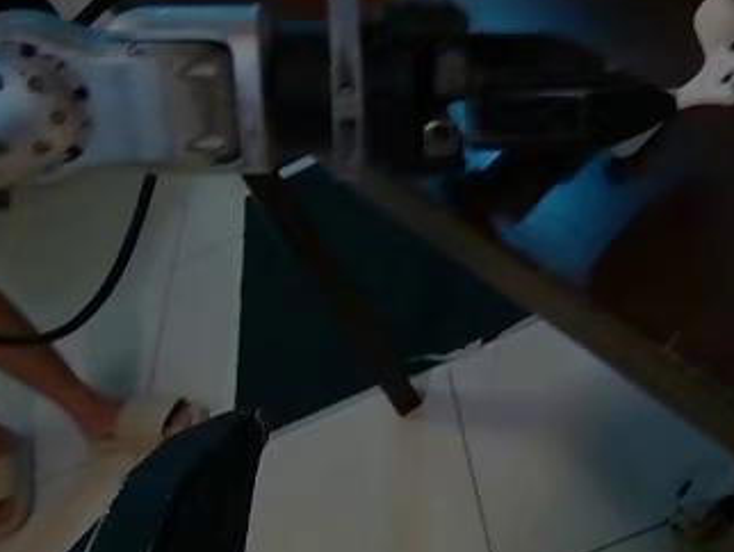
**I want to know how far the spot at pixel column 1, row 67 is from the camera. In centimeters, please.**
30.6 cm

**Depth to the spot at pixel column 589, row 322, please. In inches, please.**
11.0 in

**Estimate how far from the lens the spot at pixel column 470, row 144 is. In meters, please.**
0.320 m

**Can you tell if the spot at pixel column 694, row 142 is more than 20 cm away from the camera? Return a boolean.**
True

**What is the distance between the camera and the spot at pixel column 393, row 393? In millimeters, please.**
1360 mm

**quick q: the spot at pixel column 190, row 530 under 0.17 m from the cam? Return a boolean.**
True

